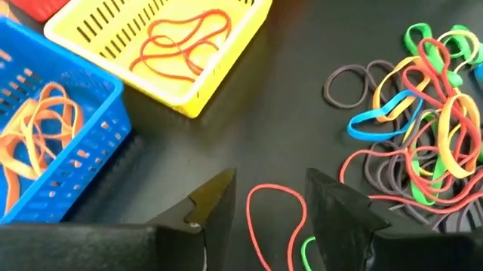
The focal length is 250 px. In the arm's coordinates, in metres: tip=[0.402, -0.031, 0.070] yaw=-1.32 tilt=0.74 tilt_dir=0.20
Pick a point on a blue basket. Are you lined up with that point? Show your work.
Blue basket: pixel (50, 193)
Going straight down, the gripper lands at: (253, 203)
Offset right in the image ≈ -0.116 m
Offset up in the image ≈ -0.001 m
Image right, in the arm's axes = (cos(yaw), sin(yaw)) = (cos(-1.32), sin(-1.32)) = (0.248, -0.969)
Image up, in the arm's axes = (-sin(yaw), cos(yaw)) = (0.969, 0.248)
Move = offset right × image right + offset up × image up = -0.116 × (0.248, -0.969) + (-0.001) × (0.969, 0.248) = (-0.030, 0.112) m
Target = tip + move = (0.402, -0.031) + (-0.030, 0.112) = (0.372, 0.081) m
Length of the move = √((-0.030)² + 0.112²) = 0.116 m
Lined up (within 0.02 m)? 0.116 ≥ 0.02, so no
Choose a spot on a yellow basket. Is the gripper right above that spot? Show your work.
Yellow basket: pixel (98, 27)
Going straight down, the gripper lands at: (253, 203)
Offset right in the image ≈ -0.120 m
Offset up in the image ≈ 0.125 m
Image right, in the arm's axes = (cos(yaw), sin(yaw)) = (cos(-1.32), sin(-1.32)) = (0.248, -0.969)
Image up, in the arm's axes = (-sin(yaw), cos(yaw)) = (0.969, 0.248)
Move = offset right × image right + offset up × image up = -0.120 × (0.248, -0.969) + 0.125 × (0.969, 0.248) = (0.091, 0.147) m
Target = tip + move = (0.402, -0.031) + (0.091, 0.147) = (0.493, 0.116) m
Length of the move = √(0.091² + 0.147²) = 0.173 m
Lined up (within 0.02 m)? 0.173 ≥ 0.02, so no
